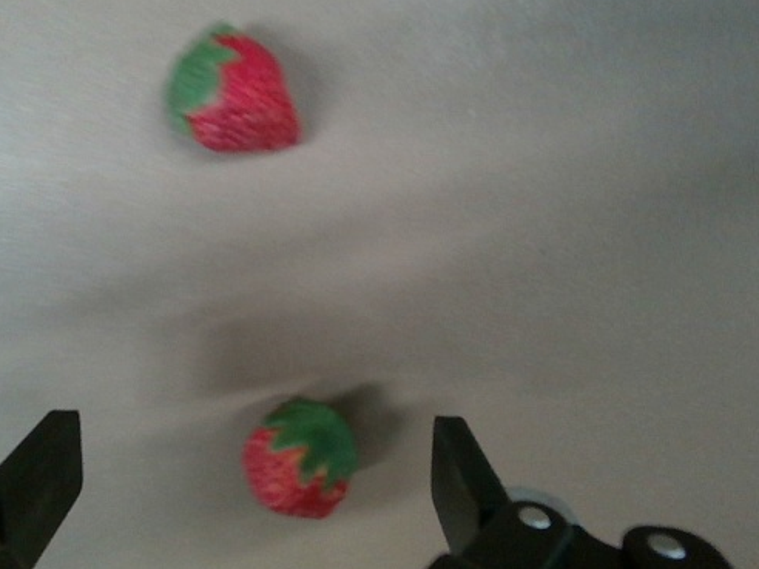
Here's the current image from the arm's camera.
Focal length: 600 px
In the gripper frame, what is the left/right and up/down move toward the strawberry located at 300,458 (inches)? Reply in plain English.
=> That's 0.5 inches right and 0.0 inches down.
